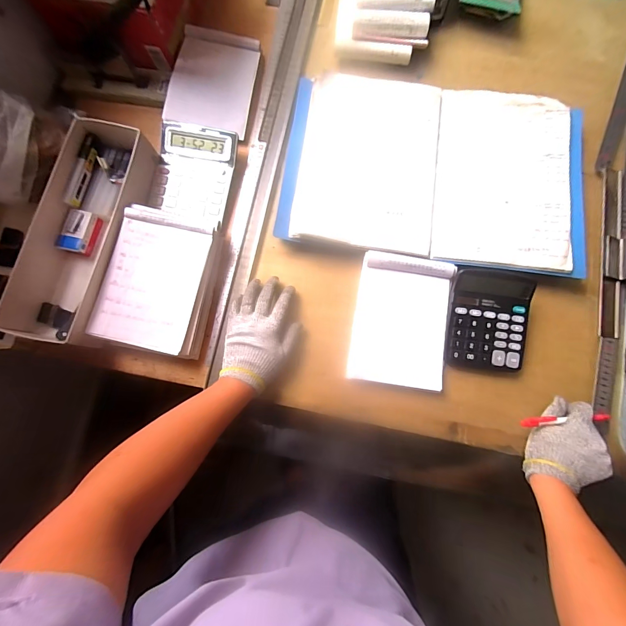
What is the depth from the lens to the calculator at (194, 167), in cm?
54.2
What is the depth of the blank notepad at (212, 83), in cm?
57.3
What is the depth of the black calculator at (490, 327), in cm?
47.8
